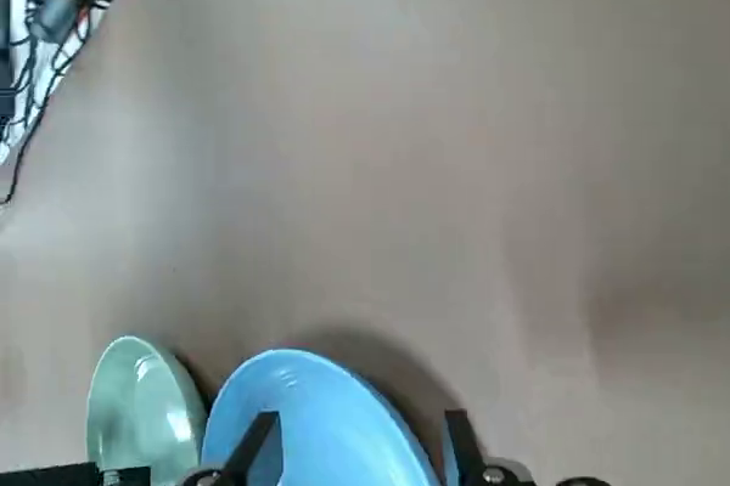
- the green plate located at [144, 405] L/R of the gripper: Left
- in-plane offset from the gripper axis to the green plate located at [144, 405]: Left by 7.9 in, down by 3.6 in
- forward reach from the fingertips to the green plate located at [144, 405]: 9.0 in
